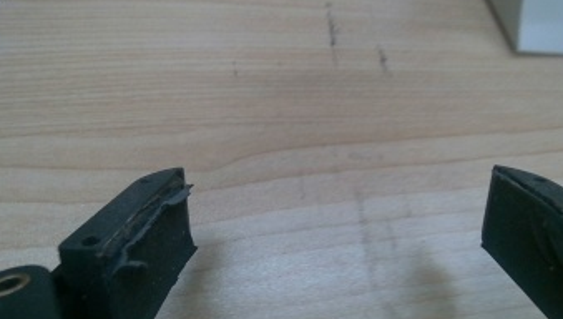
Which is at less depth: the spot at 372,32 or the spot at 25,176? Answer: the spot at 25,176
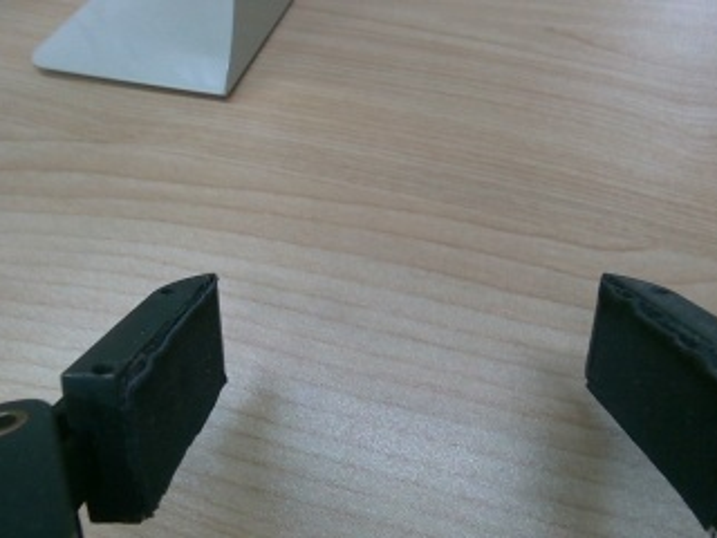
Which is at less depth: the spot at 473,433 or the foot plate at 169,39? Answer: the spot at 473,433
